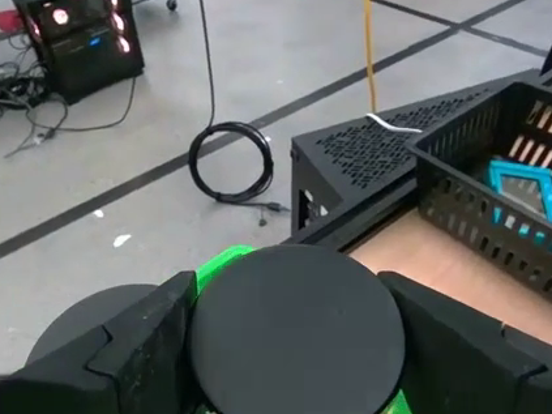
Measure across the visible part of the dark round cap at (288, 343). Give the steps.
Actual size ≈ 4.3 cm
Edge pixels: (191, 343), (405, 343)
Size in the image = 405 - 191 = 214 px
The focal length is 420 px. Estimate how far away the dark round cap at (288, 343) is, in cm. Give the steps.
Distance from the camera = focal length · actual size / size in the image = 420 · 4.3 / 214 = 8.4 cm
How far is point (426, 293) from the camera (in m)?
0.091
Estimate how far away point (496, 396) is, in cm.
6.3
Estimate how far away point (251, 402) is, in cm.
7.9
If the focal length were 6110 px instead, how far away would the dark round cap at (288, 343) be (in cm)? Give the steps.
Distance from the camera = focal length · actual size / size in the image = 6110 · 4.3 / 214 = 122.8 cm
